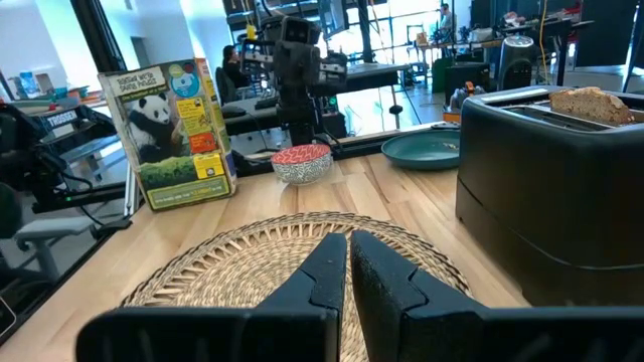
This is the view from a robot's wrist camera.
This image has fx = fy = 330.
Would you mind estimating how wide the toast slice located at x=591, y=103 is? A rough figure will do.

~3 cm

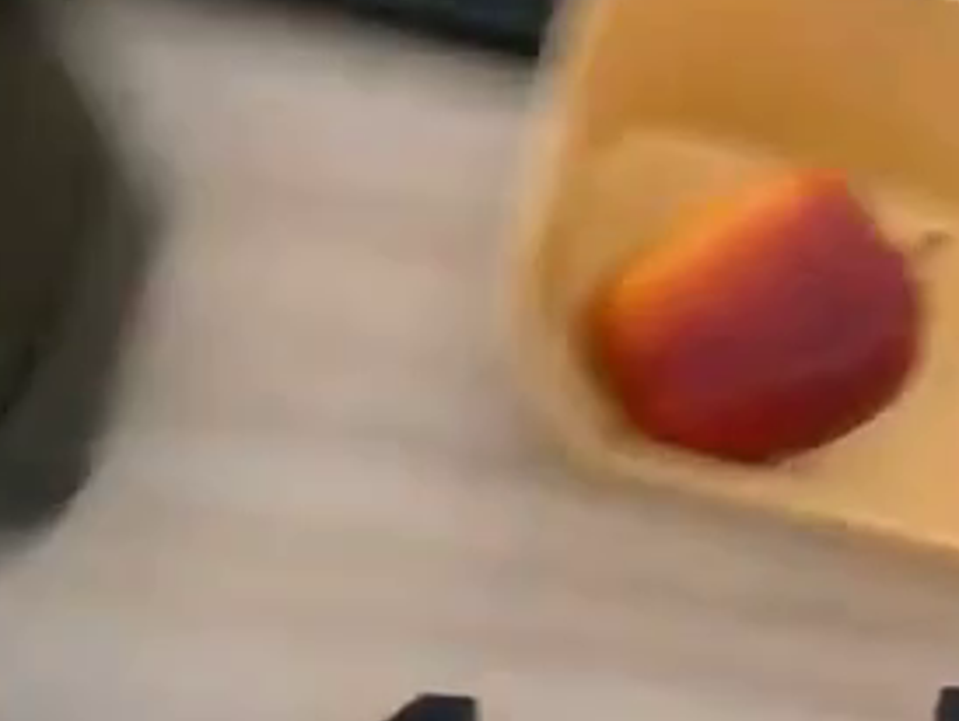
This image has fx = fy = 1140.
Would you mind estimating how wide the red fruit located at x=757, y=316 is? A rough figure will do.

~8 cm

